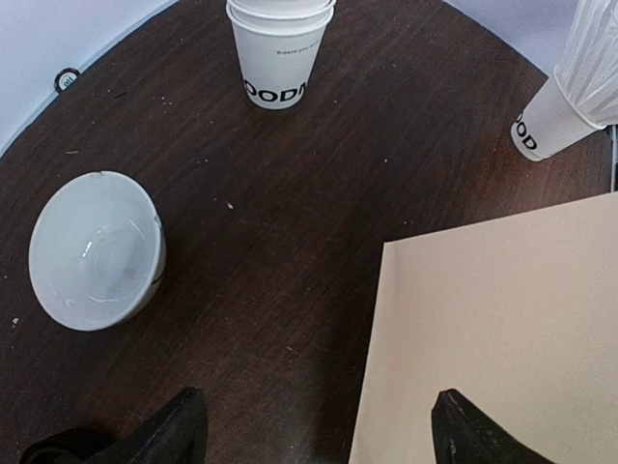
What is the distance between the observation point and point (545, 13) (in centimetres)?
37.3

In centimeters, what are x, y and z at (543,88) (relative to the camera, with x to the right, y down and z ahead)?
(25.9, -17.6, 28.3)

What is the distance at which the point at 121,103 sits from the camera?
0.294 m

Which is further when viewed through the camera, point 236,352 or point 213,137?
point 213,137

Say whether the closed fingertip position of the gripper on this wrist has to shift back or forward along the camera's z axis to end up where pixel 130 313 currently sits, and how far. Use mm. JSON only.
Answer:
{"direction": "forward", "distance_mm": 98}

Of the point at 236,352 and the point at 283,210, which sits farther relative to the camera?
the point at 283,210

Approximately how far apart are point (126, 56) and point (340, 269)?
1.195 feet

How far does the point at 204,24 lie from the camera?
34.0cm

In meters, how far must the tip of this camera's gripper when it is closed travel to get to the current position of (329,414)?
0.174

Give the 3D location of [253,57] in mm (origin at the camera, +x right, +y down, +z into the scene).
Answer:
(-53, -153, 238)

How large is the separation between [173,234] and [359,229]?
0.165 m

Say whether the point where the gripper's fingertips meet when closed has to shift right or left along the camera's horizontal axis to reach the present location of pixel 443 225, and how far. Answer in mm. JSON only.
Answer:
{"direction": "right", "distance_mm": 123}

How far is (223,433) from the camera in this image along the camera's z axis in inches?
8.89

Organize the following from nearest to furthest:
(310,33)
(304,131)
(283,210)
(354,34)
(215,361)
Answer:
(310,33), (215,361), (283,210), (304,131), (354,34)

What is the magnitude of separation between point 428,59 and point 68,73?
48.2 cm

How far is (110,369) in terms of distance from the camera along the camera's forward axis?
0.737 feet

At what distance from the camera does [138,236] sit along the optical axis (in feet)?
0.780

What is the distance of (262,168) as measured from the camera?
29.3 centimetres

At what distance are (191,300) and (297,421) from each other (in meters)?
0.133

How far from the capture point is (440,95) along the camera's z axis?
0.354 metres

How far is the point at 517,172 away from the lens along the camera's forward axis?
13.38 inches

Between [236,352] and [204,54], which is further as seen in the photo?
[204,54]

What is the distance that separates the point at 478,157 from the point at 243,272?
28.4cm

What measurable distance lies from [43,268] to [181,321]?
0.122 meters

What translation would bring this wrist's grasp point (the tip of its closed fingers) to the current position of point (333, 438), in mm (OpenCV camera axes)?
(12, 110, 144)

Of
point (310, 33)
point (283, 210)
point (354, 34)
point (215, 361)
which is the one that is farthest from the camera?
point (354, 34)

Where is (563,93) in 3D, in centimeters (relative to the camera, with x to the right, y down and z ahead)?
(25.5, -15.4, 24.7)
